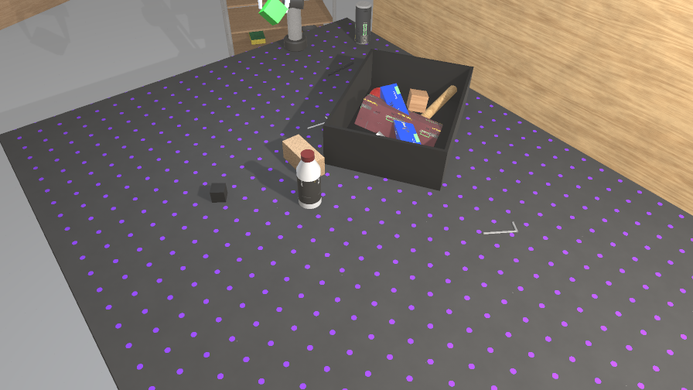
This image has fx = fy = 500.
Operator: Does the spot at <371, 44> lie farther from the camera than the block seen at <417, 100>?
Robot: Yes.
Operator: Give me the range from the camera to the cube seen at <218, 193>. Give it in inches.
Robot: 45.4
Operator: Is it the bottle seen at <308, 180> or the spot at <379, 350> that's farther from the camera?
Robot: bottle seen at <308, 180>
Operator: Tell me the distance from the viewpoint to the spot at <549, 250>. Give it in inches.
Robot: 42.7
Operator: Of the spot at <641, 43> and the spot at <289, 45>, which has the smaller depth?
Robot: spot at <641, 43>
Operator: Distance of the spot at <441, 157> from the lens in inches?
Robot: 45.1
